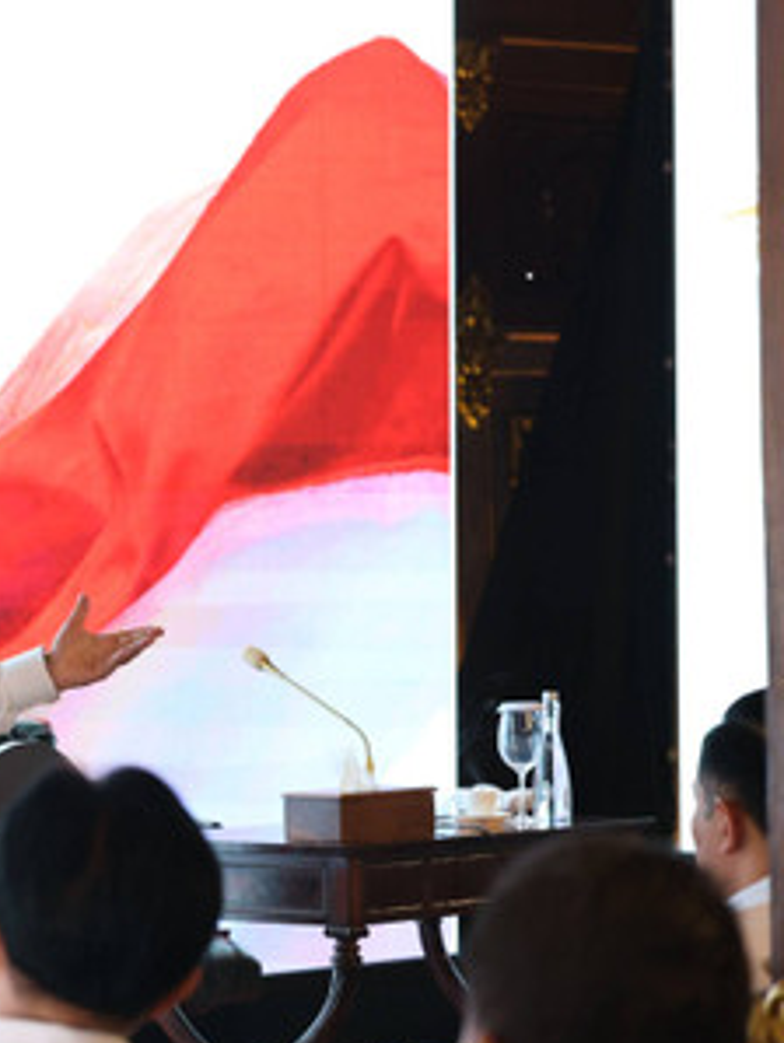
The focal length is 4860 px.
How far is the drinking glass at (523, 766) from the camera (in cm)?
957.1
